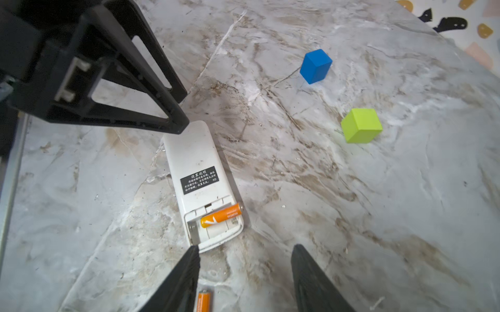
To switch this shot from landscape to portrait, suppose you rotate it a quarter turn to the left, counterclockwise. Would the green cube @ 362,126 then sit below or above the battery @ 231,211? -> above
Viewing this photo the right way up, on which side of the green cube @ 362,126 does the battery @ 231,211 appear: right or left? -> left
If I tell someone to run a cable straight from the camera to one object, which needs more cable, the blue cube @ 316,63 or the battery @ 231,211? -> the blue cube
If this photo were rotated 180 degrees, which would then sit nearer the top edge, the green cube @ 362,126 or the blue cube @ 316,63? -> the green cube
